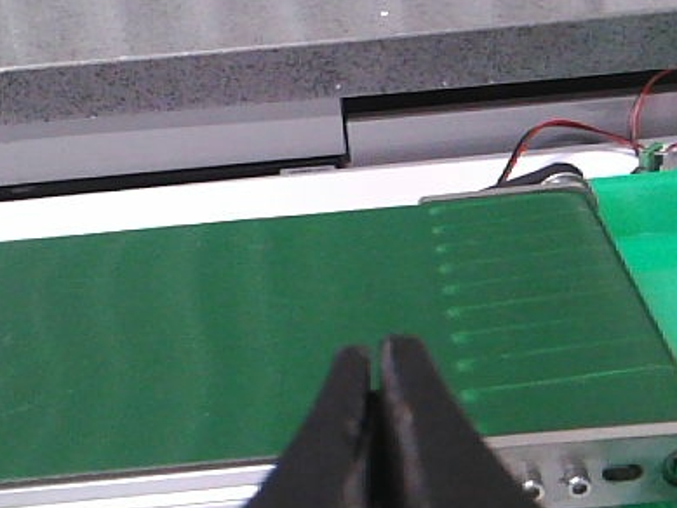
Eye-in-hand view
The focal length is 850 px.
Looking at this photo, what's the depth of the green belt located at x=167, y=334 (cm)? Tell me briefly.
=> Looks like 32.6 cm.
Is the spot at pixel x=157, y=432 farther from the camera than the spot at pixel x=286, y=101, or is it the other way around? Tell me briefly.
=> Looks like the spot at pixel x=286, y=101.
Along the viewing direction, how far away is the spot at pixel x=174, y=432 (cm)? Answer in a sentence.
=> I'd estimate 28.2 cm.
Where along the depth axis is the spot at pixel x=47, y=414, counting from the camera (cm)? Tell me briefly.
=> Maybe 29.6 cm.
